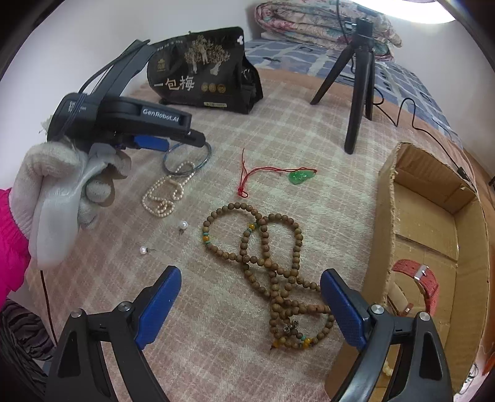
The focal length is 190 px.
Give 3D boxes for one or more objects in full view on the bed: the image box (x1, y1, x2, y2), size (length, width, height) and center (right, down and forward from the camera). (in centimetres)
- brown wooden bead necklace: [202, 202, 334, 349], [15.0, 8.1, 1.7], [2.5, 5.7, 15.5] cm

